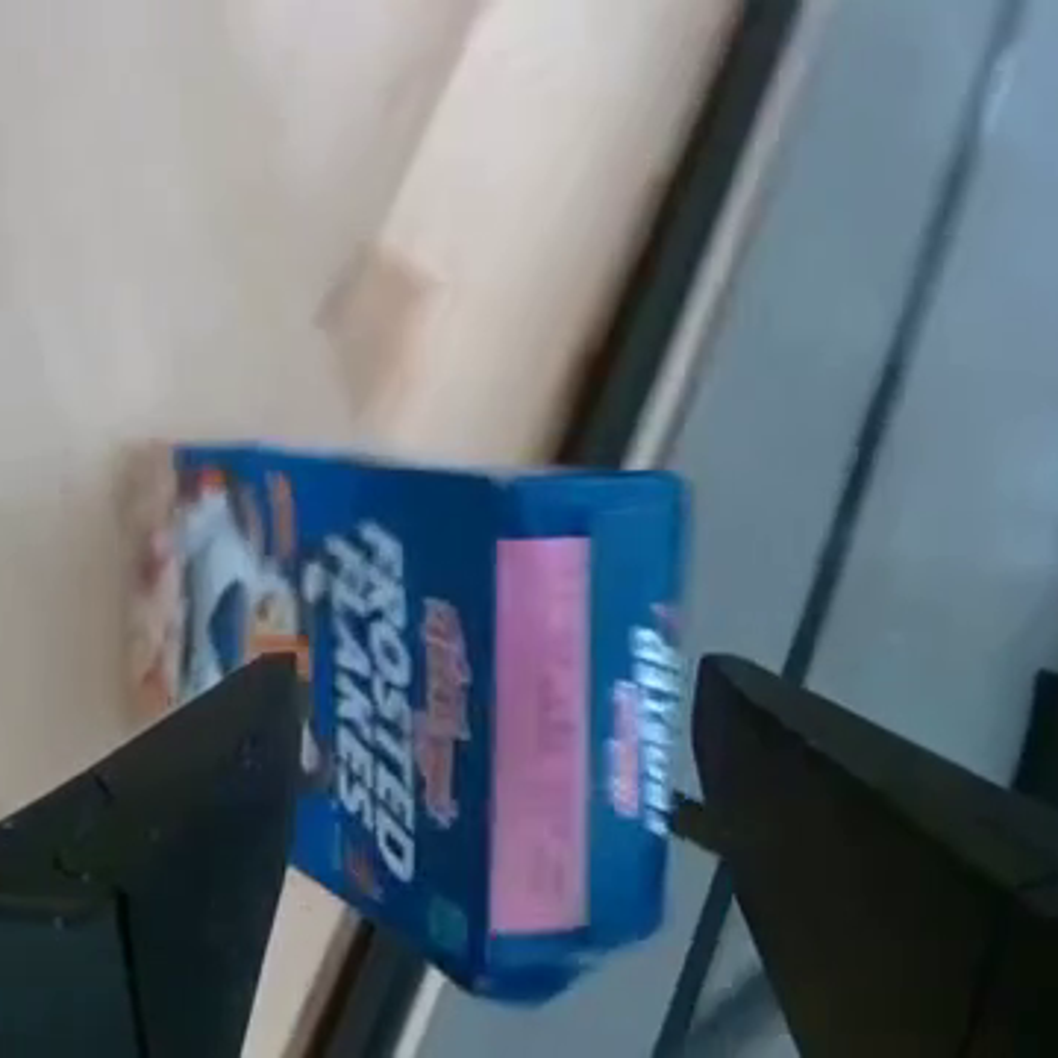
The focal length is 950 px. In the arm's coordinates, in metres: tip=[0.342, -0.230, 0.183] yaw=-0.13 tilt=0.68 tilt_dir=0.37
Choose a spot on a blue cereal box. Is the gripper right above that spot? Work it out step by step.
Blue cereal box: at (433, 721)
Going straight down, the gripper lands at: (460, 682)
Offset right in the image: about 0.000 m
Offset up in the image: about -0.006 m
Image right, in the arm's axes = (cos(yaw), sin(yaw)) = (cos(-0.13), sin(-0.13)) = (0.992, -0.130)
Image up, in the arm's axes = (-sin(yaw), cos(yaw)) = (0.130, 0.992)
Move = offset right * image right + offset up * image up = 0.000 * (0.992, -0.130) + (-0.006) * (0.130, 0.992) = (-0.001, -0.006) m
New position = tip + move = (0.342, -0.230) + (-0.001, -0.006) = (0.341, -0.236) m
Length of the move = sqrt((-0.001)^2 + (-0.006)^2) = 0.006 m
Lined up (within 0.02 m)? 0.006 < 0.02, so yes
